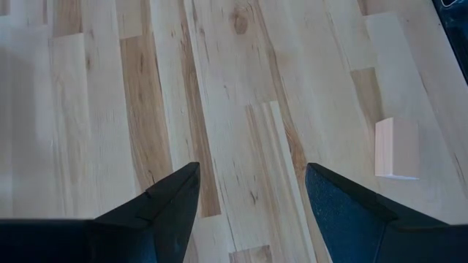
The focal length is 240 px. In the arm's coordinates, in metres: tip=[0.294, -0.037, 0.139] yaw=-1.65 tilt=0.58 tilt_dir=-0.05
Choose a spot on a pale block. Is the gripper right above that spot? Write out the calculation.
Pale block: at (395, 148)
Where the gripper would land: (248, 182)
Error right in the picture ~ 0.146 m
Error up in the picture ~ 0.032 m
Picture right, in the arm's axes = (cos(yaw), sin(yaw)) = (cos(-1.65), sin(-1.65)) = (-0.079, -0.997)
Picture up, in the arm's axes = (-sin(yaw), cos(yaw)) = (0.997, -0.079)
Move = error right * picture right + error up * picture up = 0.146 * (-0.079, -0.997) + 0.032 * (0.997, -0.079) = (0.020, -0.148) m
Goal = tip + move = (0.294, -0.037) + (0.020, -0.148) = (0.314, -0.185) m
Length of the move = sqrt(0.020**2 + (-0.148)**2) = 0.149 m
Lined up (within 0.02 m)? 0.149 >= 0.02, so no
